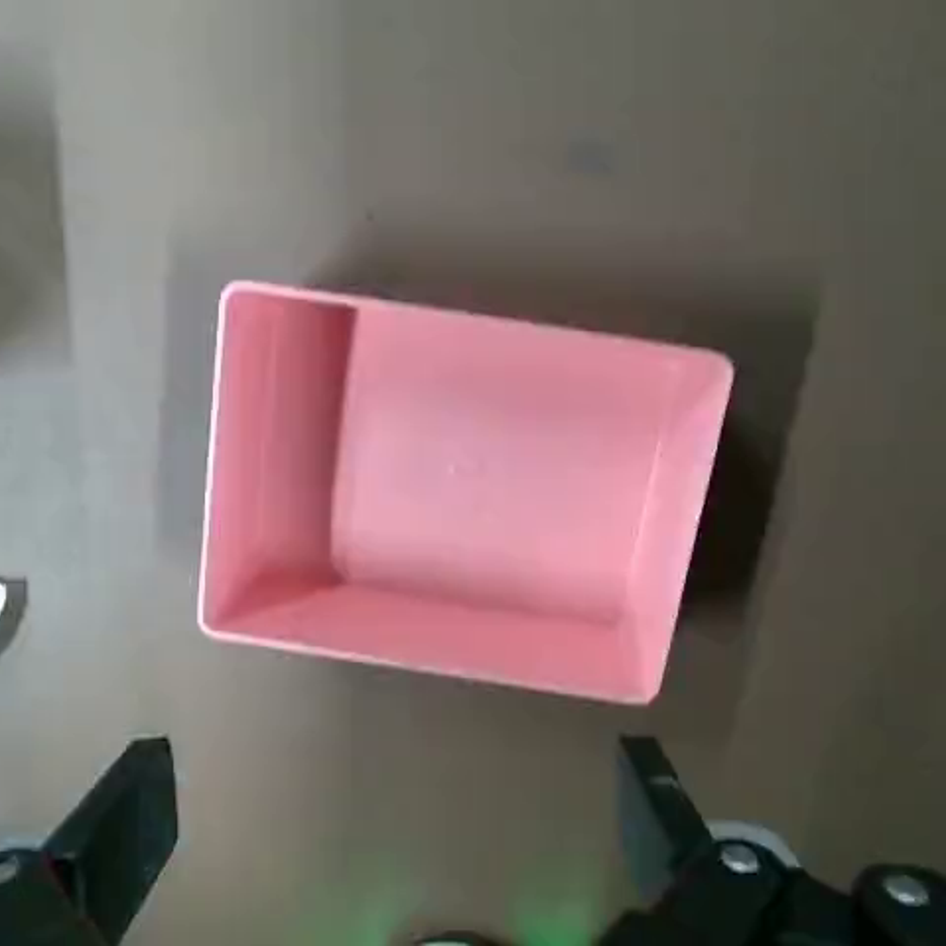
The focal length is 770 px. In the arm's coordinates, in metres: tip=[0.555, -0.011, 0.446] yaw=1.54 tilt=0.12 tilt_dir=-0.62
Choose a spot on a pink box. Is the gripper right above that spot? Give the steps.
Pink box: pixel (456, 493)
Going straight down, the gripper lands at: (472, 427)
Offset right in the image ≈ -0.012 m
Offset up in the image ≈ -0.051 m
Image right, in the arm's axes = (cos(yaw), sin(yaw)) = (cos(1.54), sin(1.54)) = (0.031, 1.000)
Image up, in the arm's axes = (-sin(yaw), cos(yaw)) = (-1.000, 0.031)
Move = offset right × image right + offset up × image up = -0.012 × (0.031, 1.000) + (-0.051) × (-1.000, 0.031) = (0.051, -0.014) m
Target = tip + move = (0.555, -0.011) + (0.051, -0.014) = (0.606, -0.025) m
Length of the move = √(0.051² + (-0.014)²) = 0.053 m
Lined up (within 0.02 m)? 0.053 ≥ 0.02, so no
